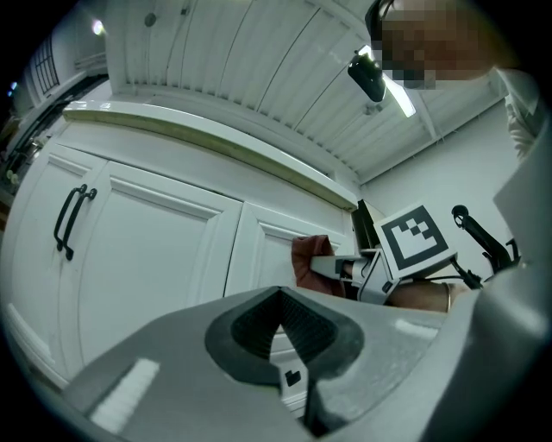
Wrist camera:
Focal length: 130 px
Can you tell if point (x=168, y=181) is more than 440 mm away from the camera? Reply YES or NO.
NO

What's farther from the viewpoint: point (x=367, y=203) or point (x=323, y=268)?
Point (x=367, y=203)

distance from camera to point (x=206, y=114) in mm?
1600 mm

If you stretched a string from point (x=191, y=198) straight to point (x=323, y=268), how long would it be in mm?
236 mm

